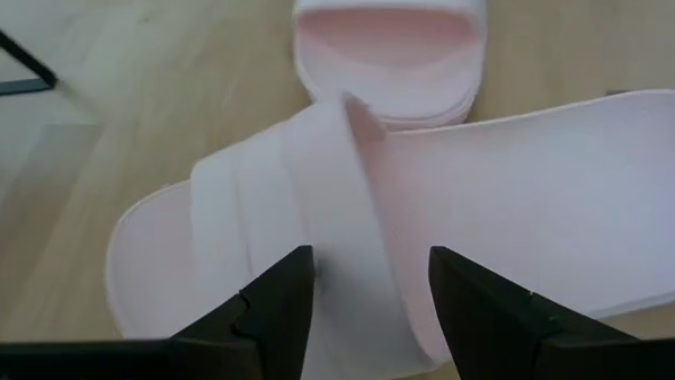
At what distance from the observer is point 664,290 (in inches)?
4.60

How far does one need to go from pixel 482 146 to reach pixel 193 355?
0.14m

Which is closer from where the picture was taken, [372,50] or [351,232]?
[351,232]

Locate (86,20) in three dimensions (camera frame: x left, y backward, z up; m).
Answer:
(0.207, -0.297, 0.139)

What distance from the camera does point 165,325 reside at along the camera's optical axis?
0.15 m

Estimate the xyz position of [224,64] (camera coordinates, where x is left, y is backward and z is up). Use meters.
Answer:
(0.079, -0.254, 0.087)

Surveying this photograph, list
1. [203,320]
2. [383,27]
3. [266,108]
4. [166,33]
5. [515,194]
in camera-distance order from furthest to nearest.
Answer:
1. [166,33]
2. [266,108]
3. [383,27]
4. [515,194]
5. [203,320]

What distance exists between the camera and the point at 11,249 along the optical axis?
8.36 inches

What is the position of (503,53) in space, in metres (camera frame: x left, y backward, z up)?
(-0.102, -0.225, 0.084)

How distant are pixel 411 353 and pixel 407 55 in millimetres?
155

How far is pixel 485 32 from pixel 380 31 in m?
0.06

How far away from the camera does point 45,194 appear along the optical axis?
227 millimetres

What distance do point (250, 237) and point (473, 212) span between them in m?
0.08

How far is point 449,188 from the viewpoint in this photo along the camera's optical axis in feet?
0.46

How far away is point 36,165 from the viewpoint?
0.24 m

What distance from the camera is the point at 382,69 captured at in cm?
19.7

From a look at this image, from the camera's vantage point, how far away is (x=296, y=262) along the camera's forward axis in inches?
3.63

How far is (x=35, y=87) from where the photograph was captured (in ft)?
0.89

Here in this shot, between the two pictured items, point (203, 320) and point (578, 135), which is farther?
point (578, 135)

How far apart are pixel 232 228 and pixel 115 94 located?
7.79 inches

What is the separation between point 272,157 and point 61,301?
16.2 cm

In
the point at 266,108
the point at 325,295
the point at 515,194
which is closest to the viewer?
the point at 325,295

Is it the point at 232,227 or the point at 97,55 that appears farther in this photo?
the point at 97,55
